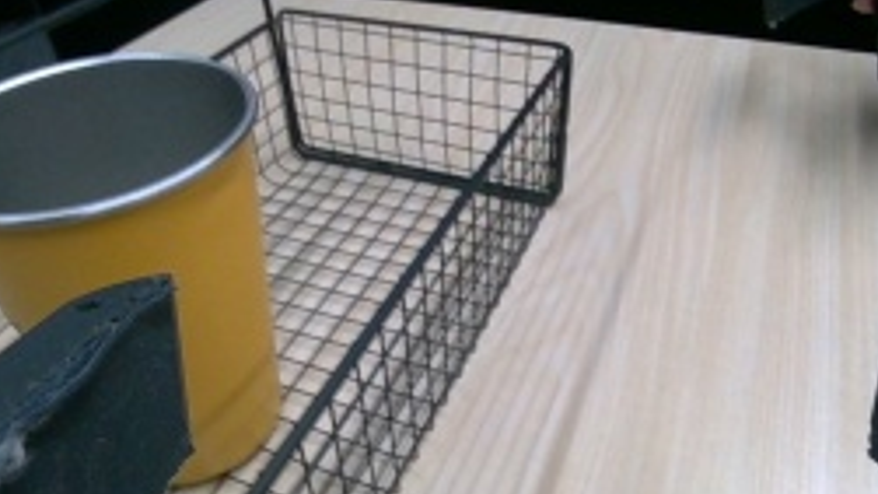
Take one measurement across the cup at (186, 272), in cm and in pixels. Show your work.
Physical size ≈ 11.6 cm
Edges: (23, 76), (279, 382)
Apparent size = √((279 − 23)² + (382 − 76)²) = 399 px
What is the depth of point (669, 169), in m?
0.38
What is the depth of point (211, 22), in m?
0.57
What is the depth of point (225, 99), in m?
0.22
